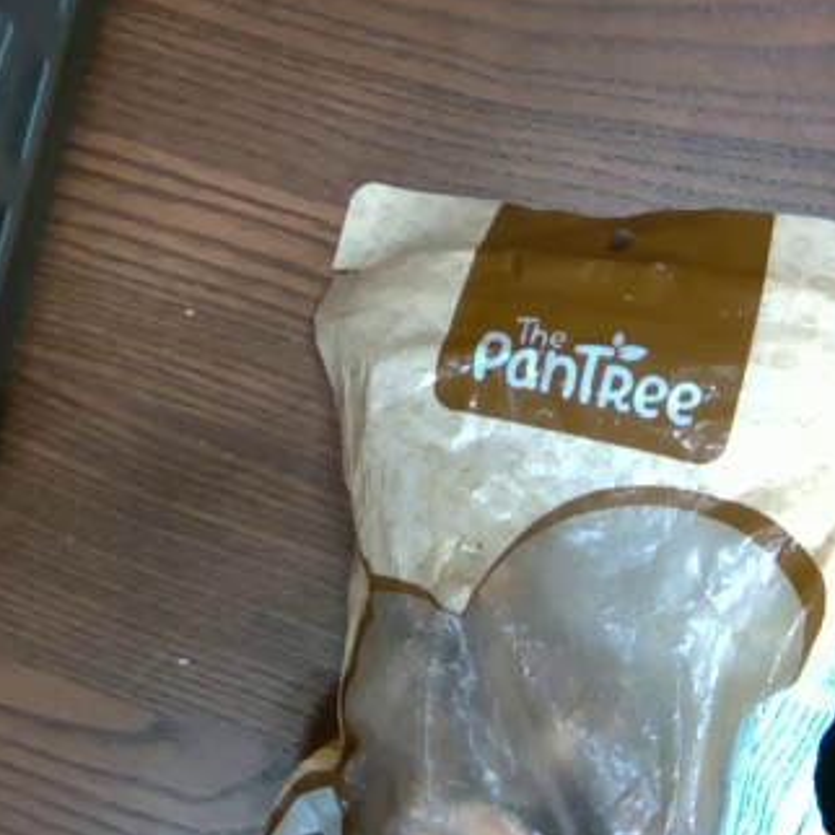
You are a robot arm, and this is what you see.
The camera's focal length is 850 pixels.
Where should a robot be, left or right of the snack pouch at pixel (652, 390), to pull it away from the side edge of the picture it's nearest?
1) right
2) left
2
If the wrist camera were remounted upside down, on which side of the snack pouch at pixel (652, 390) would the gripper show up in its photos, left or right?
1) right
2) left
1
